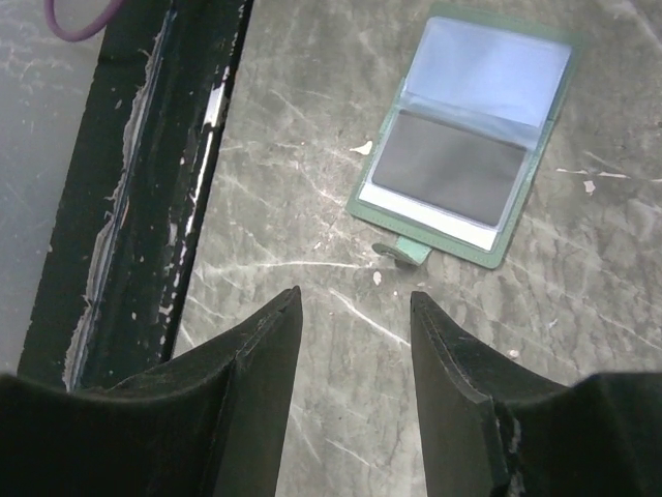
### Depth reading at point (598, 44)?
10.7 in

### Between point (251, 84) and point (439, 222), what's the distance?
6.9 in

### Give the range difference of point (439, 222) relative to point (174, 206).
-2.5 in

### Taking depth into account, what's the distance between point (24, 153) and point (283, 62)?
9.1 in

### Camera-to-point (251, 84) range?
13.4 in

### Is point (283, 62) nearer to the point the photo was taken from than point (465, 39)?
No

